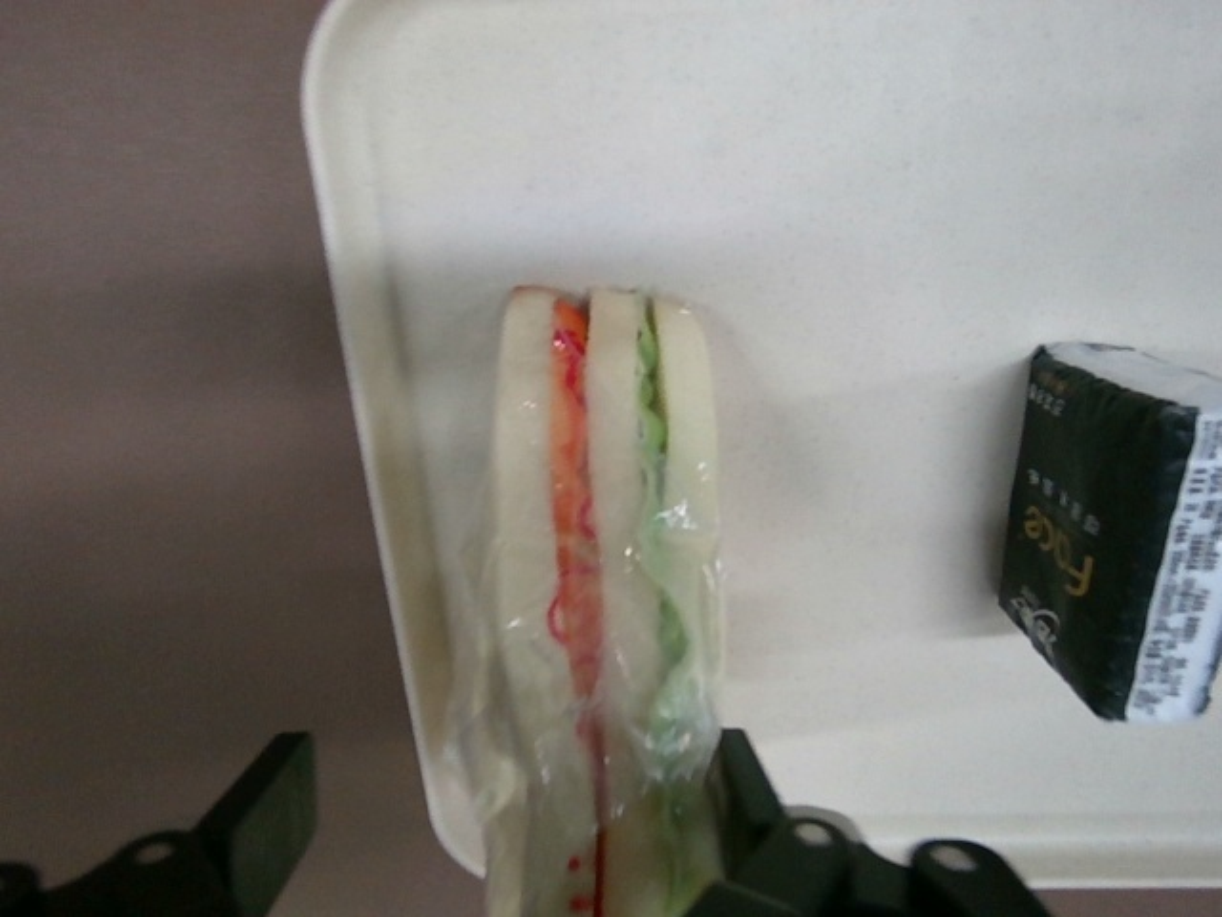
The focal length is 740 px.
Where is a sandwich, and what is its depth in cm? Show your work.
Pixel: (608, 593)
Opposite edges: (483, 603), (720, 601)
Span in the image = √((720 - 483)² + (603 - 601)²) = 237 px
Real span ≈ 4.7 cm
Depth = focal length · real span / span in the image = 740 · 4.7 / 237 = 14.7 cm
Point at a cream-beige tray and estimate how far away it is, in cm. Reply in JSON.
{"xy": [917, 230], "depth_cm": 18.0}
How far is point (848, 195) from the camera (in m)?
0.178
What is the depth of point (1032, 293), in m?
0.184
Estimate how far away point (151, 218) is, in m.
0.190
